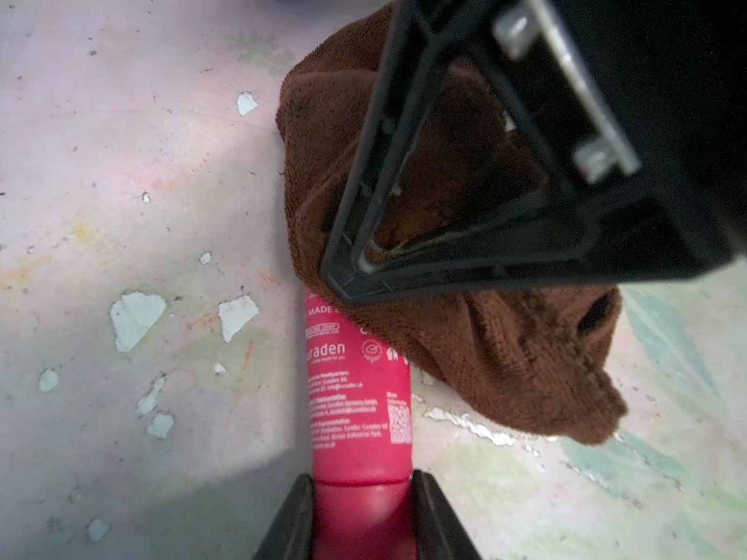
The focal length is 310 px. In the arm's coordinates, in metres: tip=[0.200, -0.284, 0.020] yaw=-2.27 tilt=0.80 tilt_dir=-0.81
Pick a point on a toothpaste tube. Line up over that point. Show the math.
Toothpaste tube: pixel (356, 382)
Where the gripper would land: (364, 476)
Gap right in the image ≈ -0.004 m
Gap up in the image ≈ 0.024 m
Image right, in the arm's axes = (cos(yaw), sin(yaw)) = (cos(-2.27), sin(-2.27)) = (-0.644, -0.765)
Image up, in the arm's axes = (-sin(yaw), cos(yaw)) = (0.765, -0.644)
Move = gap right × image right + gap up × image up = -0.004 × (-0.644, -0.765) + 0.024 × (0.765, -0.644) = (0.021, -0.012) m
New position = tip + move = (0.200, -0.284) + (0.021, -0.012) = (0.221, -0.296) m
Distance to move = √(0.021² + (-0.012)²) = 0.024 m
Already lined up (within 0.02 m)? 0.024 ≥ 0.02, so no
